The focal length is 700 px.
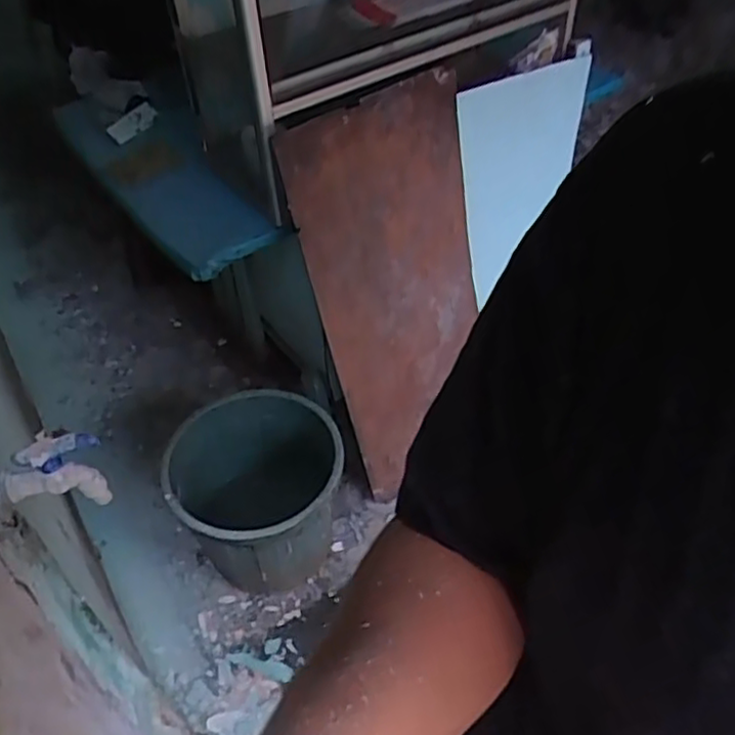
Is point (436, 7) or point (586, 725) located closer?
point (586, 725)

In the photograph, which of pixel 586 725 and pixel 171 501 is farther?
pixel 171 501

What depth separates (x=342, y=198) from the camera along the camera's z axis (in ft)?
4.080

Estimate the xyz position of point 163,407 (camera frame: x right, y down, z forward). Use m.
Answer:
(-0.569, 0.113, 1.962)

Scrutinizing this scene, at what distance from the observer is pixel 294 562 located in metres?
1.505

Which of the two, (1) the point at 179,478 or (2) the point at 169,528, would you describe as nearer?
(1) the point at 179,478

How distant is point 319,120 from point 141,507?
101.2cm

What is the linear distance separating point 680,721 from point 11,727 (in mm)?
385

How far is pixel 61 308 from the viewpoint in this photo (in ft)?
7.418

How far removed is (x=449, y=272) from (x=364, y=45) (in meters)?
0.499

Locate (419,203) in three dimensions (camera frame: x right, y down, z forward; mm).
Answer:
(102, -324, 1389)

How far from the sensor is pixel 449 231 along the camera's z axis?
4.854ft

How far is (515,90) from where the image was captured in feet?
4.784

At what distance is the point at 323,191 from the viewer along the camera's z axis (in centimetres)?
121.0

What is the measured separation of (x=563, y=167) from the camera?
5.370 feet

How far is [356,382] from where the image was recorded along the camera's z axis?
1.478 m

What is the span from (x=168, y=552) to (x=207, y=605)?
0.550ft

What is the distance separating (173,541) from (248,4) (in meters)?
1.166

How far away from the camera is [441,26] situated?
4.312ft

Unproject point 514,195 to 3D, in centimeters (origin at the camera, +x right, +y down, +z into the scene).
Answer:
(32.5, -38.2, 156.1)

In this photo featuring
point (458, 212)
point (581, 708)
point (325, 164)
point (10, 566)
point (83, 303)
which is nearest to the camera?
point (581, 708)

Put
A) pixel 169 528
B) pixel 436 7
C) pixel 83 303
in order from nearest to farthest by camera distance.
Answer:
pixel 436 7 < pixel 169 528 < pixel 83 303

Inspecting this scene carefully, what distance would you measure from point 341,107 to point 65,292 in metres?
1.466
